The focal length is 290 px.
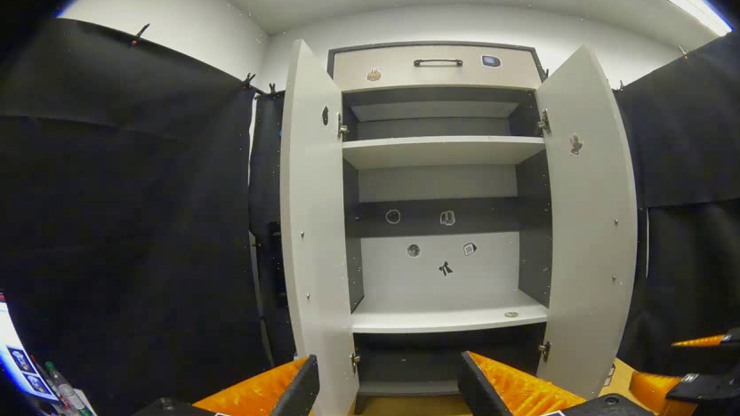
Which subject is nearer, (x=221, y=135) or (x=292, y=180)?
(x=292, y=180)

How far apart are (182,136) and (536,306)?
4.191 feet

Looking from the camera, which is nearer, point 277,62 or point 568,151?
point 568,151

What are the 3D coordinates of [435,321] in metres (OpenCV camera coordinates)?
(0.145, 0.288, 0.579)

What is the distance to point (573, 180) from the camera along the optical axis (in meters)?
0.428

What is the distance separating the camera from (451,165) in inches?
33.58

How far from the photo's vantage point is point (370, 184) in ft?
2.895

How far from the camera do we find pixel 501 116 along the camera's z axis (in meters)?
0.800

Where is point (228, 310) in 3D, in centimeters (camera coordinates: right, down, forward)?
(-59.6, 46.4, 100.0)

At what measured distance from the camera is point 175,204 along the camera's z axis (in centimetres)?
83.3

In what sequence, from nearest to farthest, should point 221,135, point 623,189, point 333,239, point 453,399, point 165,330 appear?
point 623,189 → point 333,239 → point 453,399 → point 165,330 → point 221,135

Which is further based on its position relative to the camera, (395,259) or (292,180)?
(395,259)

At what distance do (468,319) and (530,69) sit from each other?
2.347 ft

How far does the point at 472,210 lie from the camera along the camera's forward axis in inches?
32.67

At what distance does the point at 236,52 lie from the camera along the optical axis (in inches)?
56.71

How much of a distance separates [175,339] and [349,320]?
0.694 meters

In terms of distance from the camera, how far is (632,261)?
0.235 m

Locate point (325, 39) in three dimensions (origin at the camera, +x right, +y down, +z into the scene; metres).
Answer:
(-0.339, -1.402, 1.721)

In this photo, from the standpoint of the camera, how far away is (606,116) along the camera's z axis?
278 millimetres

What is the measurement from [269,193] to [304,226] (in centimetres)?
92.9

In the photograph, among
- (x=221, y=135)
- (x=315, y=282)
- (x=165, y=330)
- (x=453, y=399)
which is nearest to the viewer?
(x=315, y=282)

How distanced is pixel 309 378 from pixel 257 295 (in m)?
1.277

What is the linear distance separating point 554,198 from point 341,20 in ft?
6.946
